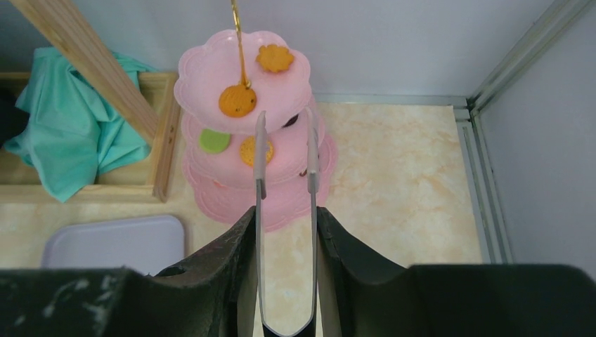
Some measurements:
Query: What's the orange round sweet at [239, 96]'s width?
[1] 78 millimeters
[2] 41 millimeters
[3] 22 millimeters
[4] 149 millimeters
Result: 2
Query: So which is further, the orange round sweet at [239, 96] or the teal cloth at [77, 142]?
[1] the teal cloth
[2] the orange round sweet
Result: 1
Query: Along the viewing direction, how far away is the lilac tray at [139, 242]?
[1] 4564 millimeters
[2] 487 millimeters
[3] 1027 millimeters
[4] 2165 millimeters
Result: 2
